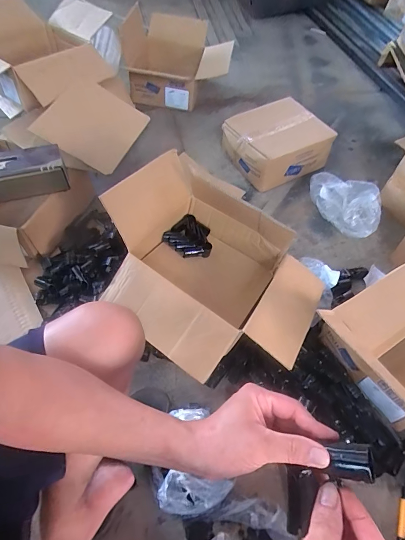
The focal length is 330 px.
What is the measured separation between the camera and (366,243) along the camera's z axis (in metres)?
1.058

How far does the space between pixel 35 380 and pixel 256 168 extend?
38.55 inches

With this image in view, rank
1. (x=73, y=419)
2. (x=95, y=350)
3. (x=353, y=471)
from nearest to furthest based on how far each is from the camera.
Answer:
(x=353, y=471), (x=73, y=419), (x=95, y=350)

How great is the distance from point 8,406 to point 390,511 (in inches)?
30.18

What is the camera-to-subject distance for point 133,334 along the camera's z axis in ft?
1.422

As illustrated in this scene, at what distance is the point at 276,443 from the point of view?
0.315m

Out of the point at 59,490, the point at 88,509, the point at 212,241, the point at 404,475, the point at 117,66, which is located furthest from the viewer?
the point at 117,66

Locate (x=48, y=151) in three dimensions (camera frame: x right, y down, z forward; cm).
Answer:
(-45.7, -35.3, 97.7)

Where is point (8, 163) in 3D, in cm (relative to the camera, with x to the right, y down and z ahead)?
(-55.6, -30.6, 94.2)

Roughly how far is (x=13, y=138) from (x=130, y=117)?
0.423 metres

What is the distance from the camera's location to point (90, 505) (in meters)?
0.570

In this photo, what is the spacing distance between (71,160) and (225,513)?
1029 mm

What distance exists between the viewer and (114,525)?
0.649 m

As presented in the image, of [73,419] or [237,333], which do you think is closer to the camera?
[73,419]

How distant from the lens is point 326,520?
0.285 metres

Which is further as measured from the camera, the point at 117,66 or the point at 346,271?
the point at 117,66

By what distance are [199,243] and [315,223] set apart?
1.473ft

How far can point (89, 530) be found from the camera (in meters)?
0.565

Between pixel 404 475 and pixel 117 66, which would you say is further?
pixel 117 66

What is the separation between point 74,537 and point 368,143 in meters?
1.595

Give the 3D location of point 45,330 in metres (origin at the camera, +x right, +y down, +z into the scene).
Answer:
(-0.212, 0.081, 0.445)

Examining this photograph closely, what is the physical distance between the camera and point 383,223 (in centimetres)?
114.4

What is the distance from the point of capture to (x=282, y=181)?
119.9 centimetres
